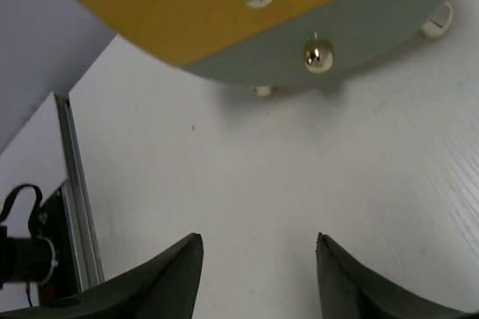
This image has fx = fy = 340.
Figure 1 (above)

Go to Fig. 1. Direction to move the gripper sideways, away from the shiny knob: left.
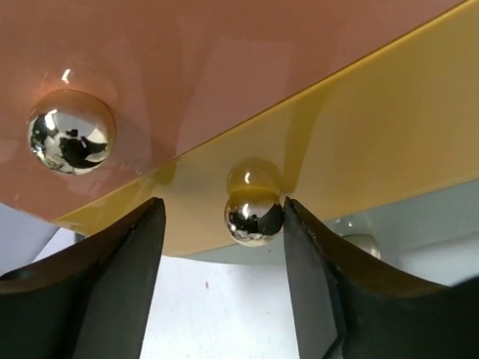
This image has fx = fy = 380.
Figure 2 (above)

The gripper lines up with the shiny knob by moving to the left.
